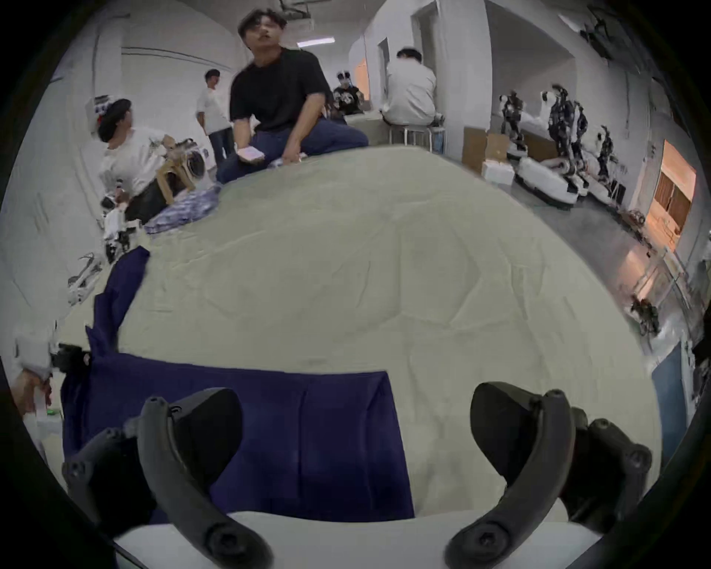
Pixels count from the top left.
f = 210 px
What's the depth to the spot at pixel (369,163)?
497 millimeters.

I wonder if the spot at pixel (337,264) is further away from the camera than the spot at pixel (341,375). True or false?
True.

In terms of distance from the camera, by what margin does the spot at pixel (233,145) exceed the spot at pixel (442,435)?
2067 millimeters.

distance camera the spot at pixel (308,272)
232 millimeters.

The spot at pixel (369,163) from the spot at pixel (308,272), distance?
416 millimeters.

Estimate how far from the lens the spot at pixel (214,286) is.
237 millimeters.

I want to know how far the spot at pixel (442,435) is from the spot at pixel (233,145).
3391 millimeters.

